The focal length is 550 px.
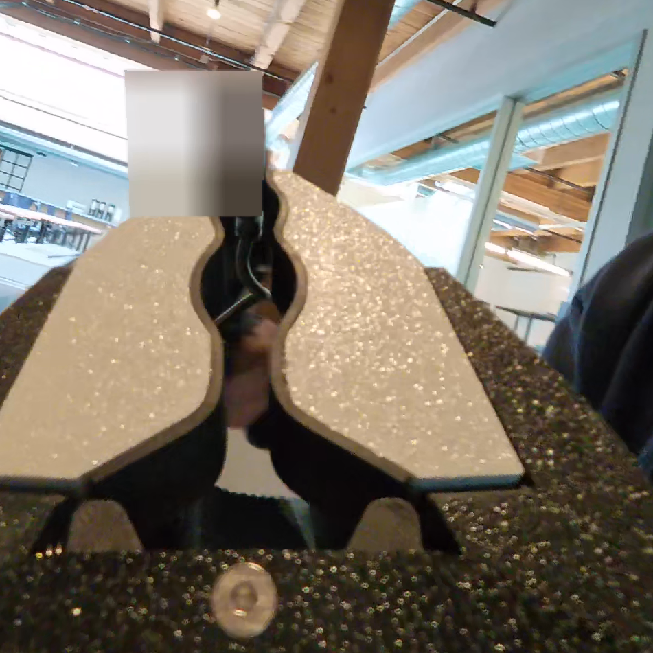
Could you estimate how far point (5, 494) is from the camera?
0.061 meters

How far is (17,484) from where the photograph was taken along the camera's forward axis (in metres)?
0.062

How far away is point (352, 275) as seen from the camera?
0.094 metres

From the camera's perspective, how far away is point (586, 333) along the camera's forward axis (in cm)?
42.8

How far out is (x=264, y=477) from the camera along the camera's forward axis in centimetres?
47.3

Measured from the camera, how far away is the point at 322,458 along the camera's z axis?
7.3 cm

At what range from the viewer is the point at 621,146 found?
94.11 inches

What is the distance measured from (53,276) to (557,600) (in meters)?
0.079

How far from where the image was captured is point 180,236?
0.097 metres

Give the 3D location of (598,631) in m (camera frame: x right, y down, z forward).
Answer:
(0.023, 0.026, 0.060)

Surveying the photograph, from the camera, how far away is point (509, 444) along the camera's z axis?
74 millimetres

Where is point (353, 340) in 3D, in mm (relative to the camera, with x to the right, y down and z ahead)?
(3, 1, 83)

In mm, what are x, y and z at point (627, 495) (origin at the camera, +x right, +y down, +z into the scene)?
(32, 17, 71)
